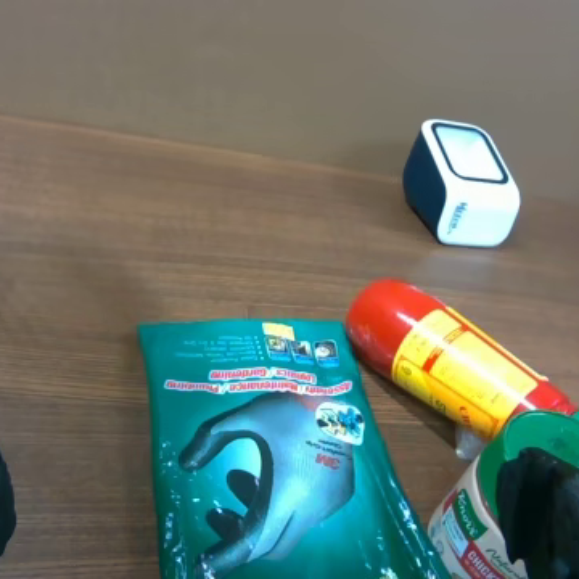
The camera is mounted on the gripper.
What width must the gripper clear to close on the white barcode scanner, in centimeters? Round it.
Approximately 12 cm.
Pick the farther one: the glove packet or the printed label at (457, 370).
The printed label.
